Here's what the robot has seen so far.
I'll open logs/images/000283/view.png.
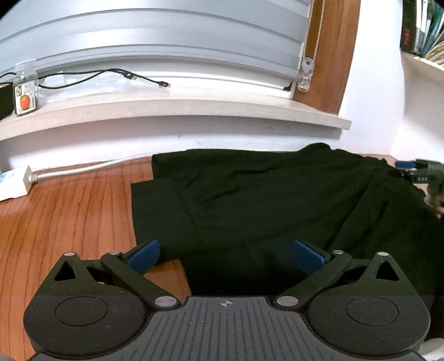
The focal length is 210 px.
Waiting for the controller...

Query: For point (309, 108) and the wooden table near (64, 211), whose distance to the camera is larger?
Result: Point (309, 108).
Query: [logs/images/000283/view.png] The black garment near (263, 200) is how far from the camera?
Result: 10.9 inches.
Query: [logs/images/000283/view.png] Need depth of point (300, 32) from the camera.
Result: 14.8 inches.
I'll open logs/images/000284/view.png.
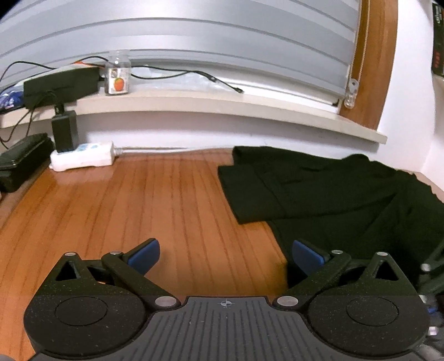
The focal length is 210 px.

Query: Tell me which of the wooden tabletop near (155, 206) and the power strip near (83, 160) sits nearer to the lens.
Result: The wooden tabletop.
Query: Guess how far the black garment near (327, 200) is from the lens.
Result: 12.1 inches.
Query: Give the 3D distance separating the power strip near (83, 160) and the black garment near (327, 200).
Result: 16.4 inches.
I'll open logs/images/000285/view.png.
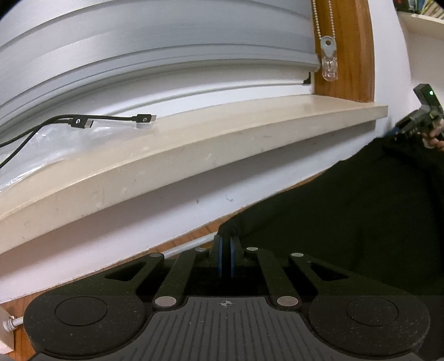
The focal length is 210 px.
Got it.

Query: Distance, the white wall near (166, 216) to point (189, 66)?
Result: 7.1 inches.
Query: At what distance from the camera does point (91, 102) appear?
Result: 7.3 inches.
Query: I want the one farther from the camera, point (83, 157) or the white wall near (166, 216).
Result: The white wall near (166, 216).
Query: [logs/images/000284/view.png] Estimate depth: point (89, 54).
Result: 12.1 inches.
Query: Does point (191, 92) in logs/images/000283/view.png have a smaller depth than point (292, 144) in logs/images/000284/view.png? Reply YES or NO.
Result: YES.
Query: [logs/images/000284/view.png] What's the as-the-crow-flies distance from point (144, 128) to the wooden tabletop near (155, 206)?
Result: 8.2 inches.
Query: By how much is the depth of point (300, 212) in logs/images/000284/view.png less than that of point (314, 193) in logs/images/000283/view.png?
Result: 1.7 inches.
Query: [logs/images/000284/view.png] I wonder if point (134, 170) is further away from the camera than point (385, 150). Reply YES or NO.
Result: NO.
